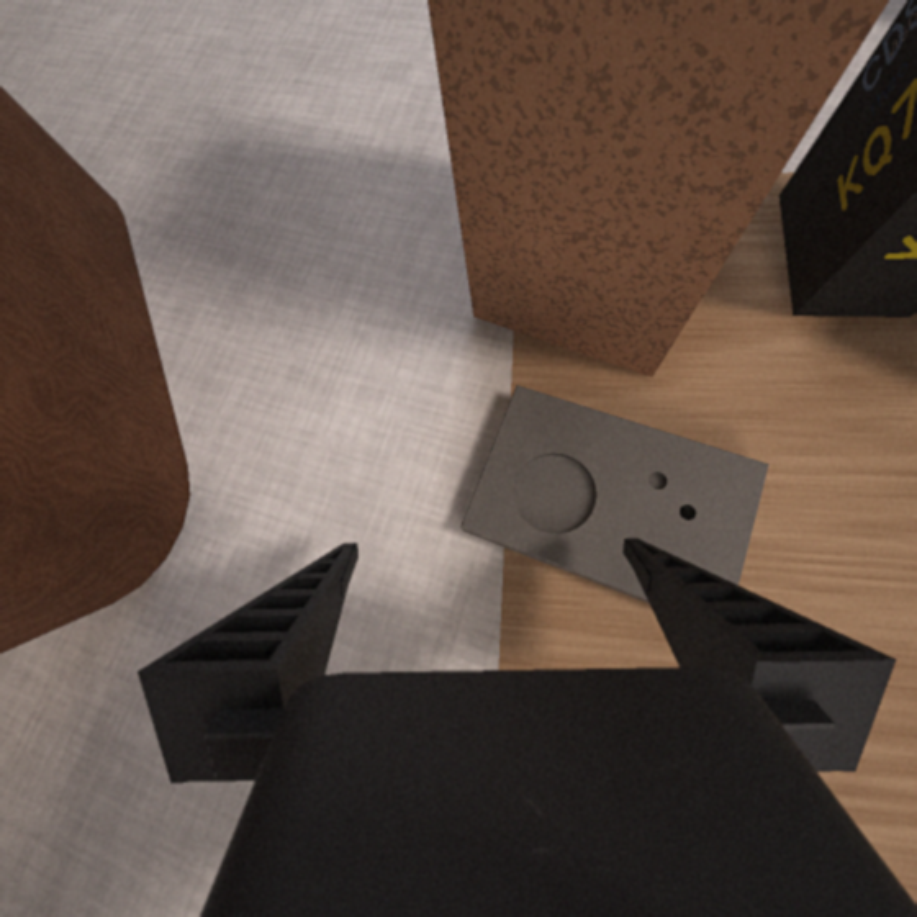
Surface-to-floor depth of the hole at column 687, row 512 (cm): 0.7 cm
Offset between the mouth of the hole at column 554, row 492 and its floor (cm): 0.3 cm
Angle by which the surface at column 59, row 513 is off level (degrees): 90°
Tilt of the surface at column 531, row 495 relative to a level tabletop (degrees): 0°
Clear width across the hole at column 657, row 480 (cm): 0.7 cm
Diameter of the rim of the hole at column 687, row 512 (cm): 0.6 cm
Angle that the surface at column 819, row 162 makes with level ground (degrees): 90°
